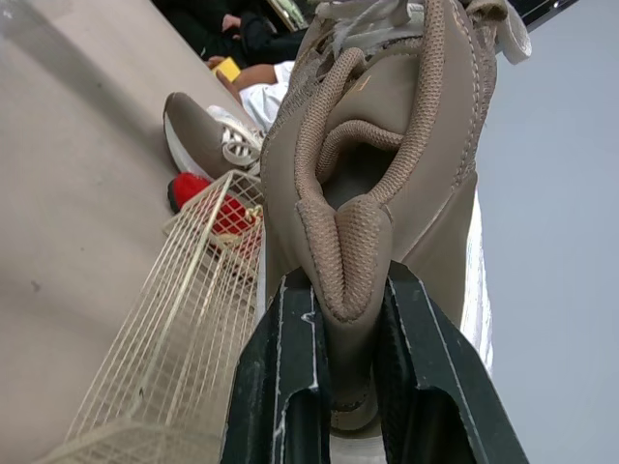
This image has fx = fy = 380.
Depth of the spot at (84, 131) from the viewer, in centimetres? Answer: 37.0 centimetres
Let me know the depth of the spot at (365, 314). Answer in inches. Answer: 2.7 inches
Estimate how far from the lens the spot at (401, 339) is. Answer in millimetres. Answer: 64 millimetres
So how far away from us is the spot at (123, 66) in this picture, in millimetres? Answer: 470 millimetres
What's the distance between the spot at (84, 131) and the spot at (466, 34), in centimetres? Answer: 38.0 centimetres
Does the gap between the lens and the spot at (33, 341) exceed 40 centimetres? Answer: no
